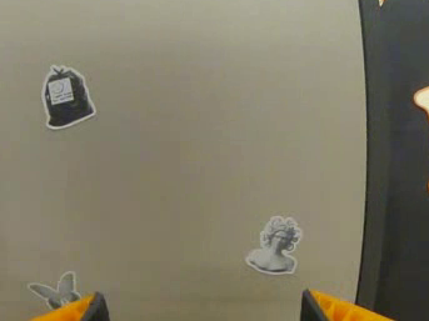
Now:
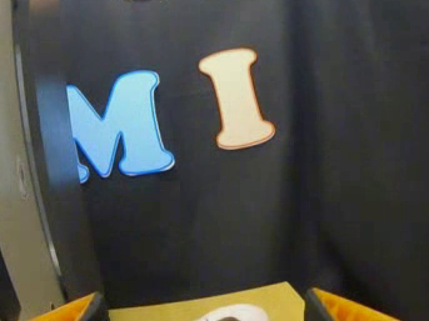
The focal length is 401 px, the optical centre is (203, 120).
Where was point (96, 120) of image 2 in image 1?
hidden
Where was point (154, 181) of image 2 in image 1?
hidden
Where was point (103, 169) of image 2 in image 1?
hidden
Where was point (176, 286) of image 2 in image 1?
out of view
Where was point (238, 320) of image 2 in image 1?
out of view
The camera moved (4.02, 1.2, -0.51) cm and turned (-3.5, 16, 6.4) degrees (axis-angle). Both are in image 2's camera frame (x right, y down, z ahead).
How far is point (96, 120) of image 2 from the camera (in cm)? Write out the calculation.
In image 1: hidden, so can't triangulate
Estimated depth ~ 105.8 cm
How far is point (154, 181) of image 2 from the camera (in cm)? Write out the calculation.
In image 1: hidden, so can't triangulate
Estimated depth ~ 106.3 cm
